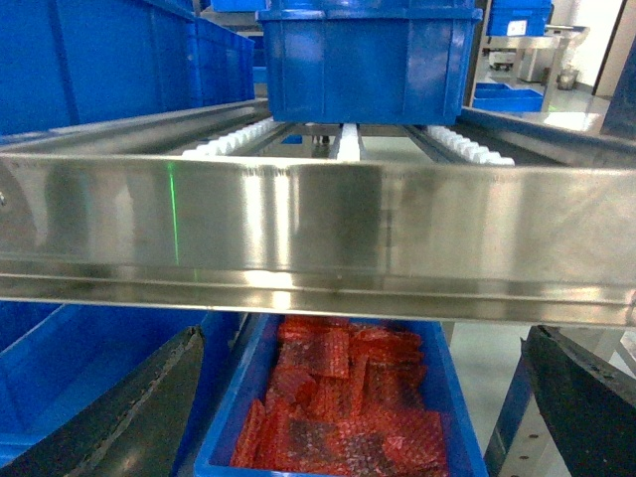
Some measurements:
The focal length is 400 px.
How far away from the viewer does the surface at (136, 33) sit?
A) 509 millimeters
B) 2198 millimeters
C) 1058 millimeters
A
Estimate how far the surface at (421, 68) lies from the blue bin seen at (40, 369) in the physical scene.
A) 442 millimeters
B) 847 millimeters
B
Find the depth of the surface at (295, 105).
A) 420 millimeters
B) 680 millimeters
B
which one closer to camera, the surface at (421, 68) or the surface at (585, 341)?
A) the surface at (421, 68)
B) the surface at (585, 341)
B
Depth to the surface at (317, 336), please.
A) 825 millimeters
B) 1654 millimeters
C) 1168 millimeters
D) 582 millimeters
A
